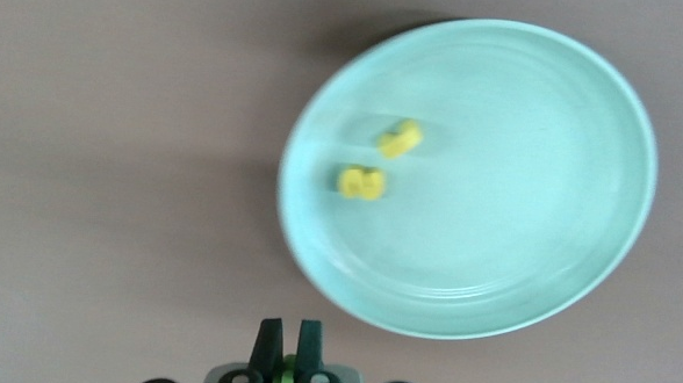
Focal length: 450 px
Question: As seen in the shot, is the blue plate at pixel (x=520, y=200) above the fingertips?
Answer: Yes.

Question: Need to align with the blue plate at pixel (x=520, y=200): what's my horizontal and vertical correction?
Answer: Move 0.129 m to the right and 0.039 m up to align with the blue plate at pixel (x=520, y=200).

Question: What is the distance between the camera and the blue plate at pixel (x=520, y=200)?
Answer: It's roughly 0.267 m from the lens.

